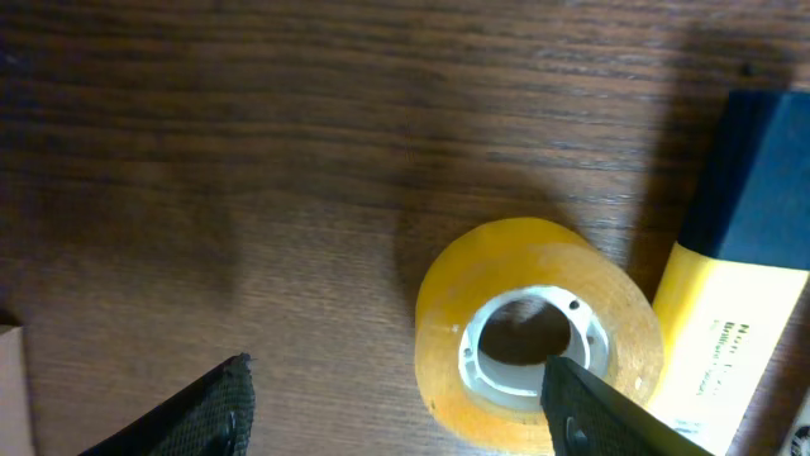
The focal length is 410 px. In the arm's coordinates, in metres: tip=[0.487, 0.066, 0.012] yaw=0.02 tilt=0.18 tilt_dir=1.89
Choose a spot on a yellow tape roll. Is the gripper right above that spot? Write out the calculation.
Yellow tape roll: pixel (519, 259)
Where the gripper would land: (405, 334)
Gap right in the picture ≈ 0.025 m
Gap up in the picture ≈ 0.030 m
Picture right, in the arm's axes = (cos(yaw), sin(yaw)) = (cos(0.02), sin(0.02)) = (1.000, 0.020)
Picture up, in the arm's axes = (-sin(yaw), cos(yaw)) = (-0.020, 1.000)
Move = gap right · picture right + gap up · picture up = 0.025 · (1.000, 0.020) + 0.030 · (-0.020, 1.000) = (0.024, 0.030) m
New position = tip + move = (0.487, 0.066) + (0.024, 0.030) = (0.511, 0.096) m
Length of the move = √(0.024² + 0.030²) = 0.038 m
Lined up (within 0.02 m)? 0.038 ≥ 0.02, so no
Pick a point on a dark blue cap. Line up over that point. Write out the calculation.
Dark blue cap: pixel (747, 226)
Where the gripper would land: (405, 334)
Gap right in the picture ≈ 0.070 m
Gap up in the picture ≈ 0.038 m
Picture right, in the arm's axes = (cos(yaw), sin(yaw)) = (cos(0.02), sin(0.02)) = (1.000, 0.020)
Picture up, in the arm's axes = (-sin(yaw), cos(yaw)) = (-0.020, 1.000)
Move = gap right · picture right + gap up · picture up = 0.070 · (1.000, 0.020) + 0.038 · (-0.020, 1.000) = (0.069, 0.039) m
New position = tip + move = (0.487, 0.066) + (0.069, 0.039) = (0.556, 0.105) m
Length of the move = √(0.069² + 0.039²) = 0.079 m
Lined up to begin with (within 0.02 m)? 0.079 ≥ 0.02, so no
